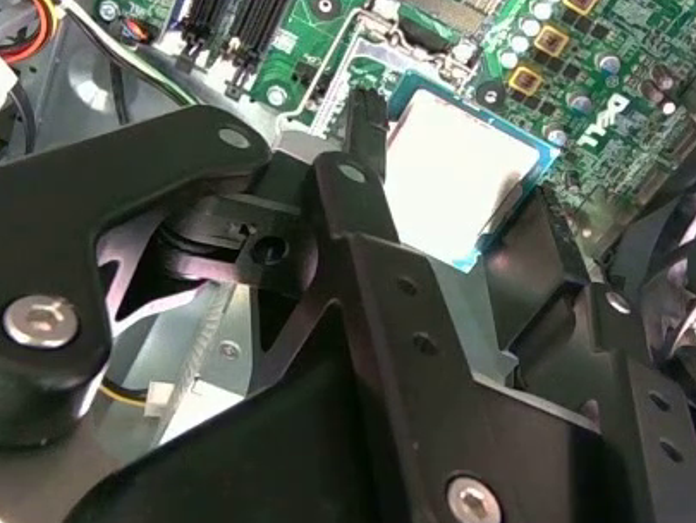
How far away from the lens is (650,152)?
277mm

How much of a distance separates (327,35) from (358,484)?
22.6 centimetres

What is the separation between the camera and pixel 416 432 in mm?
67

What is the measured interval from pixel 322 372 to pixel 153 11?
0.229 metres

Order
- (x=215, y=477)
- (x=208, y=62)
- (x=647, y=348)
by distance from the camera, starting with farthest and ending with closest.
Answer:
(x=208, y=62) > (x=647, y=348) > (x=215, y=477)

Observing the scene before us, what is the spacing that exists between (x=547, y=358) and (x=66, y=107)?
262 millimetres

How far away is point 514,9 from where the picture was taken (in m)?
0.249

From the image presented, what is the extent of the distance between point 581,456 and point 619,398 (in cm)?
1.1

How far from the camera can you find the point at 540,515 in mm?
74

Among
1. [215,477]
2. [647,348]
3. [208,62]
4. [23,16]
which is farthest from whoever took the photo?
[208,62]

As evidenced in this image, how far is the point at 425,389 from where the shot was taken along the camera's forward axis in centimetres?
7.3

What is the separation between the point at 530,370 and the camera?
0.405ft

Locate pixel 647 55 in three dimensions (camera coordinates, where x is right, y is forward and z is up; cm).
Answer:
(11.7, 25.4, 8.0)

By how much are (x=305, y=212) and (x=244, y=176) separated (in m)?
0.011

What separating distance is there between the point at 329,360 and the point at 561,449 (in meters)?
0.031

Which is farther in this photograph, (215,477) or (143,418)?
(143,418)

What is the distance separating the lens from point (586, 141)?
27.8 centimetres

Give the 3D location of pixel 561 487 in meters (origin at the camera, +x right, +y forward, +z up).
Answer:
(0.025, 0.079, -0.026)

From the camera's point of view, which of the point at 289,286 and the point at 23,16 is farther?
the point at 23,16

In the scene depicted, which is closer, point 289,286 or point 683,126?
point 289,286

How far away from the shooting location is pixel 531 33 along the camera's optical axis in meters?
0.247

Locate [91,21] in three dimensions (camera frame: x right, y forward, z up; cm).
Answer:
(-9.8, 26.1, 9.2)

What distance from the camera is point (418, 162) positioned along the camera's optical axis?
146mm
